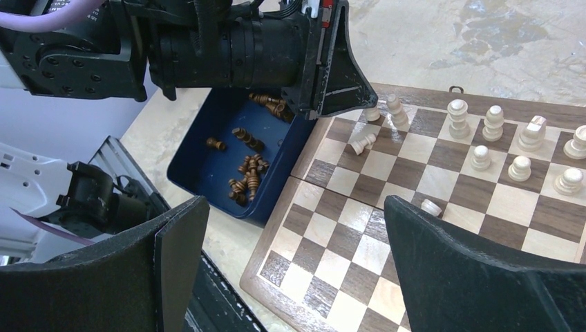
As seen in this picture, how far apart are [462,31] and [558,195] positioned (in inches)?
8.92

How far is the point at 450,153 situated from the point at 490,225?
7.6 cm

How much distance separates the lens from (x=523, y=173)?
241 mm

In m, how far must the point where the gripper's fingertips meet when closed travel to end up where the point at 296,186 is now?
0.21

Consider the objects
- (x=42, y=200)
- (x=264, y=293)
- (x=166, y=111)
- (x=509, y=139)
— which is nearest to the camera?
(x=509, y=139)

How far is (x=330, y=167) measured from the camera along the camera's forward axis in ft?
1.14

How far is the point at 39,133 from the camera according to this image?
1.947 ft

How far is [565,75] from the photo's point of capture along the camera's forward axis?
28.9cm

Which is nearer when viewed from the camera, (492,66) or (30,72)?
(30,72)

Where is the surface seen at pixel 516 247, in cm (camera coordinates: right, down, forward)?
(17.3, 6.1, 23.6)

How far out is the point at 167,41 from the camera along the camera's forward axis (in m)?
0.20

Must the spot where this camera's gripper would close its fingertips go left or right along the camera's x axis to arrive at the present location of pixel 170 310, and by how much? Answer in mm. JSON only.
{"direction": "left", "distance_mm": 44}

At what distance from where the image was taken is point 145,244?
0.09m

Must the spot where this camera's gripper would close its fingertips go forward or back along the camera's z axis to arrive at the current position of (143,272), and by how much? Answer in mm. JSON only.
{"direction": "back", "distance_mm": 63}

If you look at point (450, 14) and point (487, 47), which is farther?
point (450, 14)

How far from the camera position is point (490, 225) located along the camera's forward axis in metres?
0.25

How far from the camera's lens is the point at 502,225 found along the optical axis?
0.25 metres

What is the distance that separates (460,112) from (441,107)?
0.06m

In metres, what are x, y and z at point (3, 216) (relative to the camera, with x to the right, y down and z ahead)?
(-0.607, 0.094, 0.610)

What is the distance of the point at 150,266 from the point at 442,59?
383mm

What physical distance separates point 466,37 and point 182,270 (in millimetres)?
397

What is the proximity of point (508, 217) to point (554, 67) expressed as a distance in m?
0.17

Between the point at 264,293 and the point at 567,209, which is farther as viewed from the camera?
the point at 264,293

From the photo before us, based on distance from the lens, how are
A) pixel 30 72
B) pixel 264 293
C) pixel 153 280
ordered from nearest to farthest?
1. pixel 153 280
2. pixel 30 72
3. pixel 264 293

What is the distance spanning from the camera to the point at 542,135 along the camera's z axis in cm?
23.7

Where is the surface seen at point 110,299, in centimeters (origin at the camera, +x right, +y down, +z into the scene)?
(-4.6, 3.1, 7.2)

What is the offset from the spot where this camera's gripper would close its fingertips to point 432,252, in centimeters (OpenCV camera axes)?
(4.5, 1.1, -5.4)
